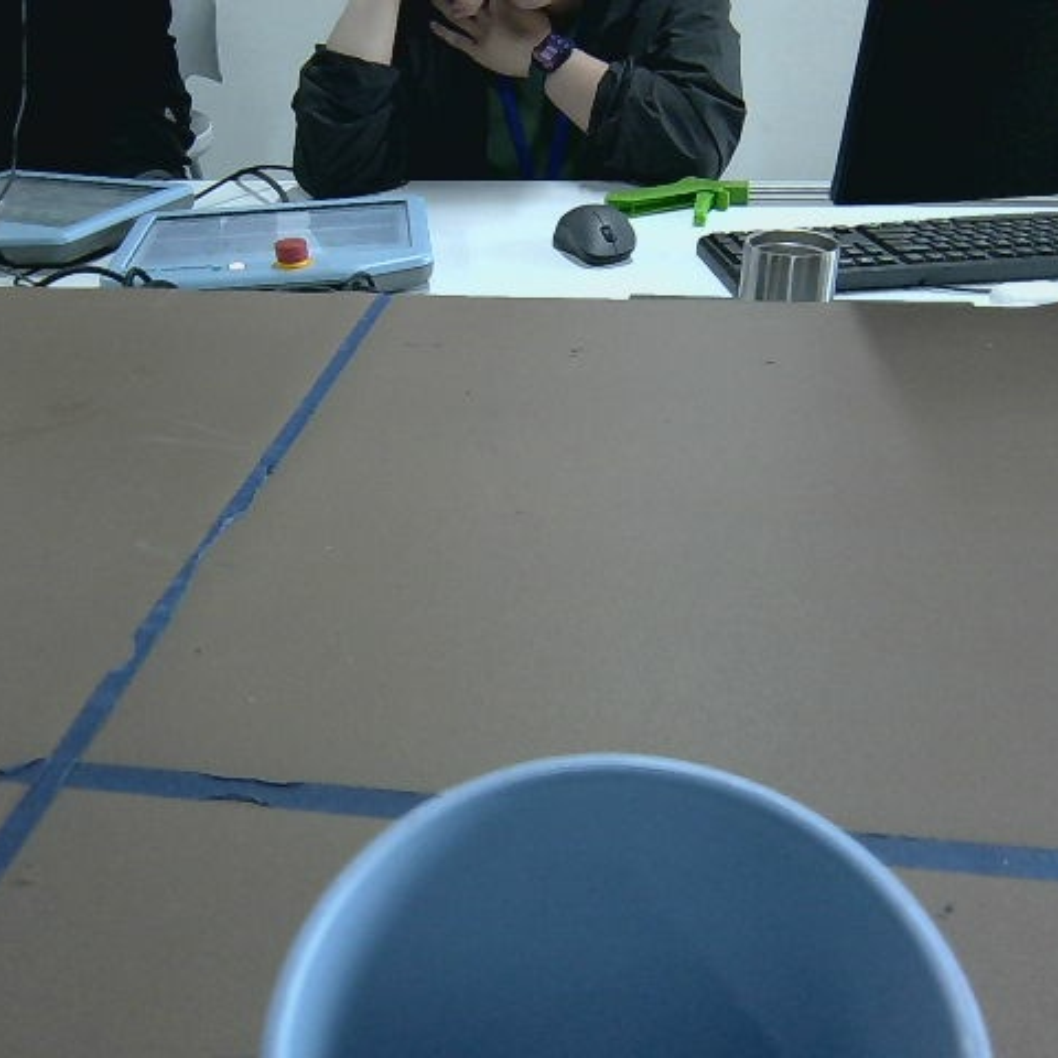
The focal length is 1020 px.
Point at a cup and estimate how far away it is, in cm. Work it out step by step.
Position in the image: (785, 265)
Opposite edges: (741, 265), (836, 265)
Apparent size = 836 - 741 = 95 px
Real size: about 5.6 cm
Depth = focal length * real size / apparent size = 1020 * 5.6 / 95 = 60.1 cm
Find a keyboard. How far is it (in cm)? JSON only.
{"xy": [992, 247], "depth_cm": 92.0}
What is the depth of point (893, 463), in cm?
43.5
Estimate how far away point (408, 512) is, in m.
0.415
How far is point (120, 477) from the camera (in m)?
0.448
